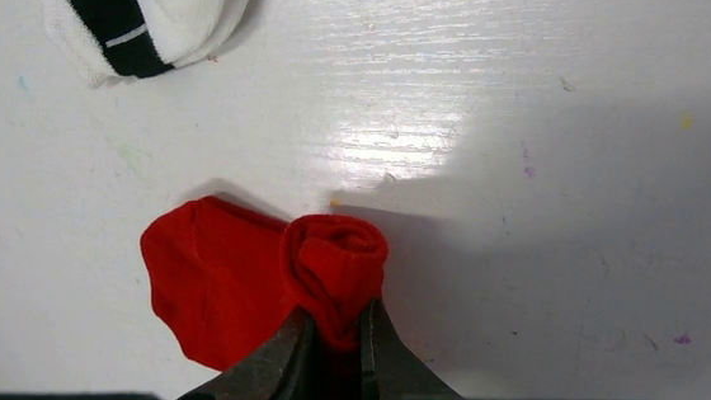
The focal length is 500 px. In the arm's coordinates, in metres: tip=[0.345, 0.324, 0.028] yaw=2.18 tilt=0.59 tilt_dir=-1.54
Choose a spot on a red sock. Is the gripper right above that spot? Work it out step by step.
Red sock: pixel (230, 271)
Spot straight below the gripper: (367, 282)
Offset right in the image ≈ -0.046 m
Offset up in the image ≈ -0.003 m
Image right, in the arm's axes = (cos(yaw), sin(yaw)) = (cos(2.18), sin(2.18)) = (-0.572, 0.820)
Image up, in the arm's axes = (-sin(yaw), cos(yaw)) = (-0.820, -0.572)
Move = offset right * image right + offset up * image up = -0.046 * (-0.572, 0.820) + (-0.003) * (-0.820, -0.572) = (0.029, -0.036) m
Goal = tip + move = (0.345, 0.324) + (0.029, -0.036) = (0.374, 0.288) m
Distance to move = sqrt(0.029^2 + (-0.036)^2) = 0.046 m
Lined up (within 0.02 m)? 0.046 >= 0.02, so no
